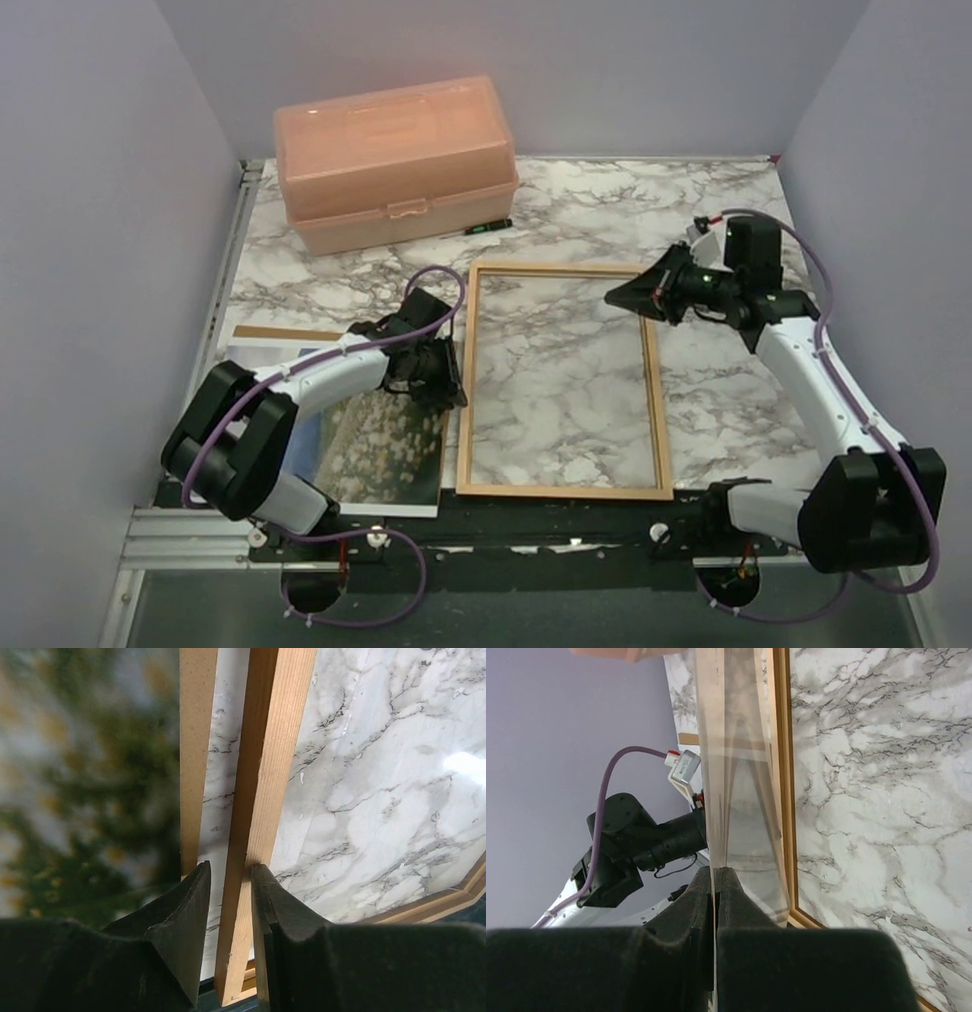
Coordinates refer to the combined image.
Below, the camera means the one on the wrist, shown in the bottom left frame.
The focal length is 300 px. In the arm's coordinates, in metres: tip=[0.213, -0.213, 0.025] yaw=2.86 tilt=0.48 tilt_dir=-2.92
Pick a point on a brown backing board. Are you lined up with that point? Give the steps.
Brown backing board: at (196, 754)
Where the gripper would land: (225, 860)
Offset right in the picture: about -0.010 m
Offset up in the picture: about 0.060 m
Picture right, in the arm's axes = (cos(yaw), sin(yaw)) = (cos(2.86), sin(2.86)) = (-0.961, 0.278)
Picture up, in the arm's axes = (-sin(yaw), cos(yaw)) = (-0.278, -0.961)
Move = offset right * picture right + offset up * picture up = -0.010 * (-0.961, 0.278) + 0.060 * (-0.278, -0.961) = (-0.007, -0.060) m
New position = tip + move = (0.213, -0.213) + (-0.007, -0.060) = (0.206, -0.273) m
Length of the move = sqrt((-0.007)^2 + (-0.060)^2) = 0.060 m
Lined up (within 0.02 m)? 0.060 >= 0.02, so no
